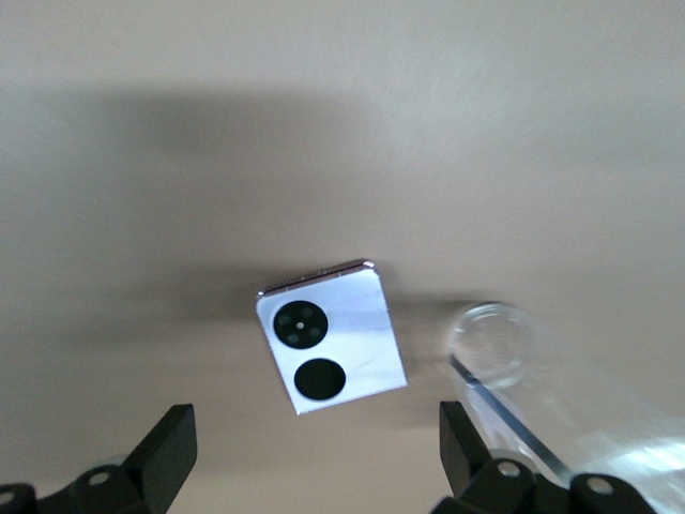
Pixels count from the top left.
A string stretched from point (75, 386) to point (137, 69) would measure 20.0 centimetres.
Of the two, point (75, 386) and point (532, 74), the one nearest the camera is point (532, 74).
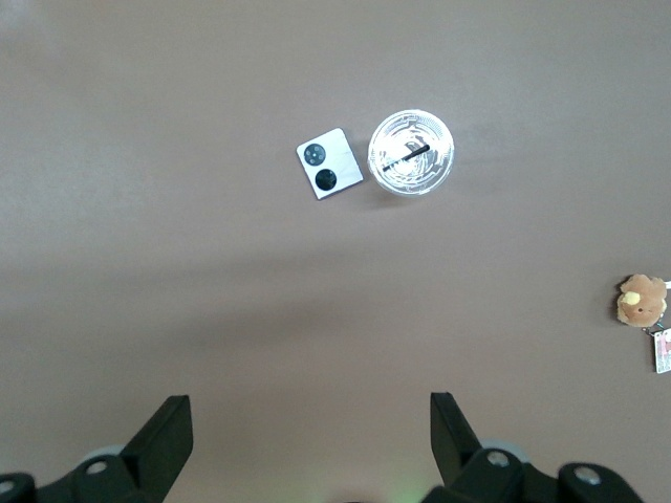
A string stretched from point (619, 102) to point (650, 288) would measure 27.5 centimetres.
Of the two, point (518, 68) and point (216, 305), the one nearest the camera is point (518, 68).
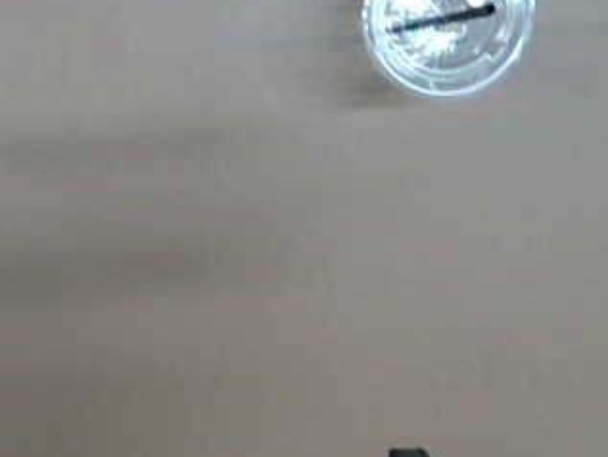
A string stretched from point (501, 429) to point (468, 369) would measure 6.3 centimetres.
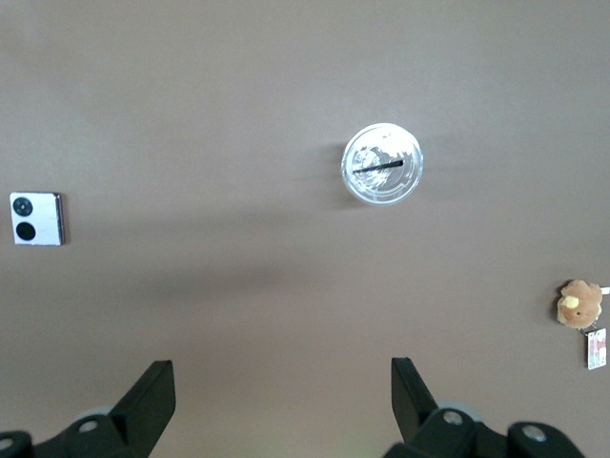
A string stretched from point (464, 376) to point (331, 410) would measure 24.5 centimetres.
